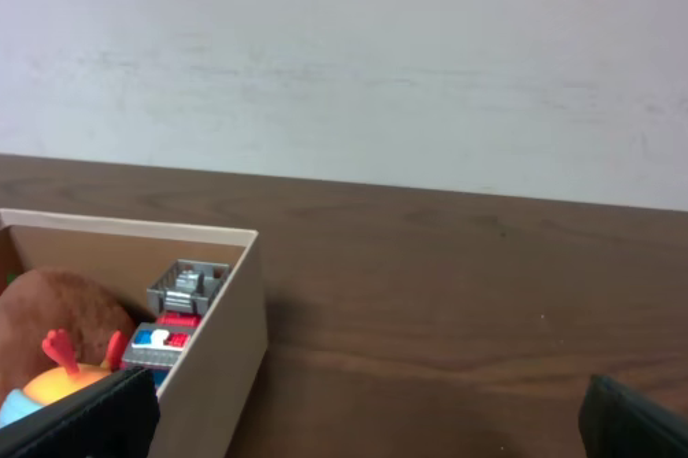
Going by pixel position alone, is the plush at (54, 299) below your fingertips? No.
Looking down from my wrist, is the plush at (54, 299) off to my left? Yes.
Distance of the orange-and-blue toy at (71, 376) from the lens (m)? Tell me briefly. Estimated at 0.216 m.
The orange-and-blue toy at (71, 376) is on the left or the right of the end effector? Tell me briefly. Left, judging by the image.
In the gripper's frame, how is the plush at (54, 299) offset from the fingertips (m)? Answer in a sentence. Shift 0.170 m left, 0.057 m down and 0.135 m forward.
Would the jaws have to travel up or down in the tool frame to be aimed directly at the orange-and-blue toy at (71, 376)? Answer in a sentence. Move the gripper down.
